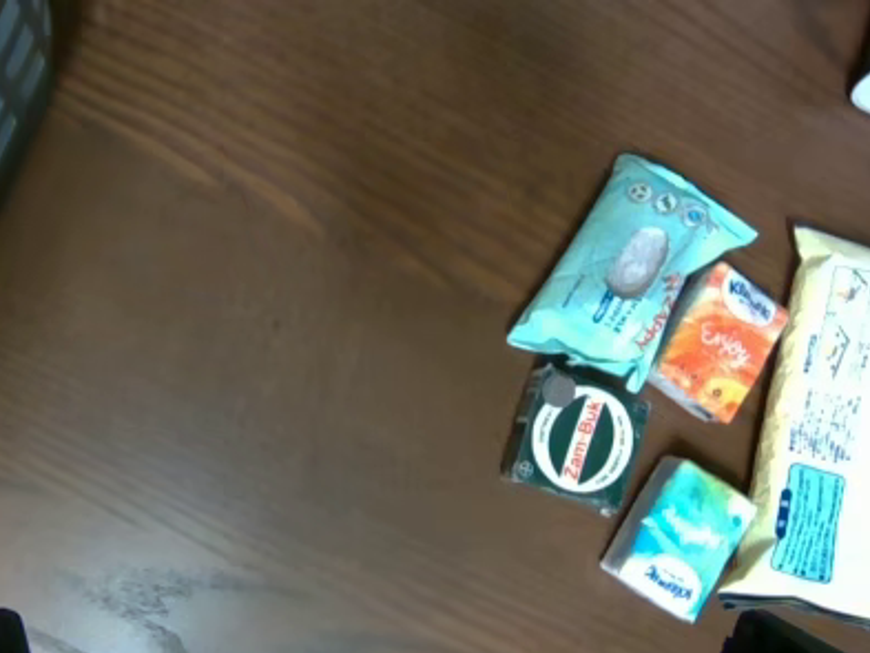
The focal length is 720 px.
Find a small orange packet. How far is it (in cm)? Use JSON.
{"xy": [731, 322], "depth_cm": 38.1}
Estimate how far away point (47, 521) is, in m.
0.370
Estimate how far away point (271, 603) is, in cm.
38.4
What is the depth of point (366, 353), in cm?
39.0
